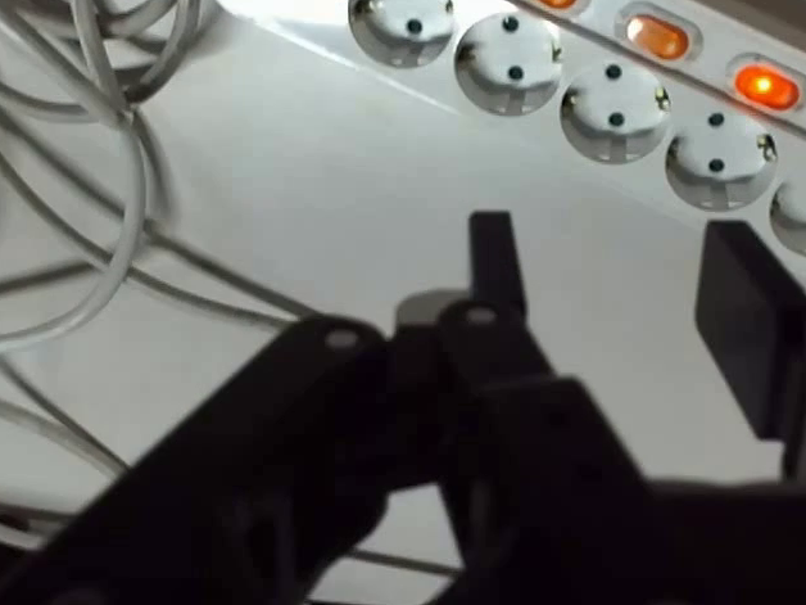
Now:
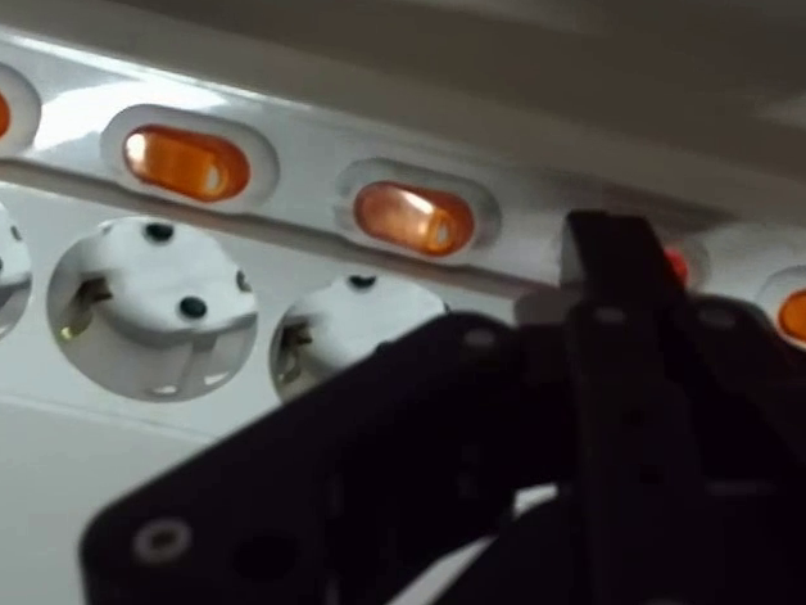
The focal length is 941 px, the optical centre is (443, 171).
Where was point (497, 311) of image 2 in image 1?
[689, 98]
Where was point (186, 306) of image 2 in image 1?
[512, 71]
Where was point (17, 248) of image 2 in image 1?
[441, 18]
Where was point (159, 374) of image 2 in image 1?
[496, 103]
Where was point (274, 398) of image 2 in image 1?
[556, 125]
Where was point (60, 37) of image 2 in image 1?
out of view
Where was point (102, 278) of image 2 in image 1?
[471, 46]
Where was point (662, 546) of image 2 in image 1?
on the gripper
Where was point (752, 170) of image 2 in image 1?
out of view
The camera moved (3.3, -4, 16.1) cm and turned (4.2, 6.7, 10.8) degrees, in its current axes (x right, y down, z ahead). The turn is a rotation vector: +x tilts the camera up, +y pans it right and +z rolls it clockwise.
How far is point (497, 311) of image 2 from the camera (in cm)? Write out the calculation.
In image 1: (689, 98)
Lens distortion: small
With the camera's turn undone = (689, 98) rotated by (-4.2, -6.7, -10.8) degrees = (563, 134)
Shift in y = 134 - 311 = -177 px
Pixels from centre = 134 - 171 = -37 px
Depth = (focal length * move down - pixels from centre * move ahead) / shift = (941 * (-4) - (-37) * 16.1) / (-177) = (-3764 - (-595.7)) / (-177) = -3168.3 / (-177) = 17.9 cm
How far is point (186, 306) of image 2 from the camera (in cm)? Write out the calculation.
In image 1: (512, 71)
Lens distortion: small
With the camera's turn undone = (512, 71) rotated by (-4.2, -6.7, -10.8) degrees = (389, 139)
Shift in x = 389 - 186 = 203 px
Pixels from centre = 389 - 443 = -54 px
Depth = (focal length * move right - pixels from centre * move ahead) / shift = (941 * 3.3 - (-54) * 16.1) / 203 = (3105.3 - (-869.4)) / 203 = 3974.7 / 203 = 19.6 cm
